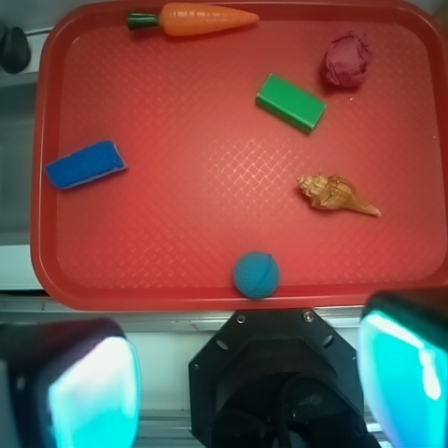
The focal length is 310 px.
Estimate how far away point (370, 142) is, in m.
0.30
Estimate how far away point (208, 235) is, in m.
0.29
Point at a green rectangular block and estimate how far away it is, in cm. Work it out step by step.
Location: (279, 97)
Edge pixels: (261, 87), (318, 119)
Size in pixels = √((318 - 261)² + (119 - 87)²) = 65 px
Physical size ≈ 6.0 cm
Distance = focal length · physical size / size in pixels = 310 · 6.0 / 65 = 28.6 cm
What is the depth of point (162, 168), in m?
0.29
